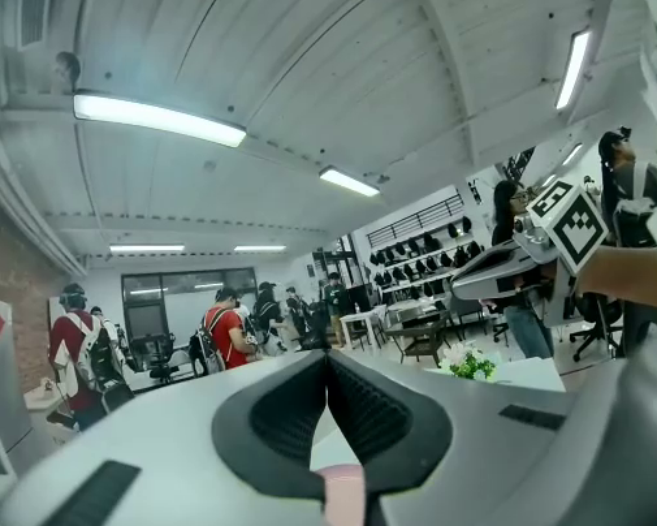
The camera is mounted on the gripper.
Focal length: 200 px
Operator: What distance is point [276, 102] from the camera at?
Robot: 53.8 inches.
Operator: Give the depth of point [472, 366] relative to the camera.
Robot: 18.9 inches.
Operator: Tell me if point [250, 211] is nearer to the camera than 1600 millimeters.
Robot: No.
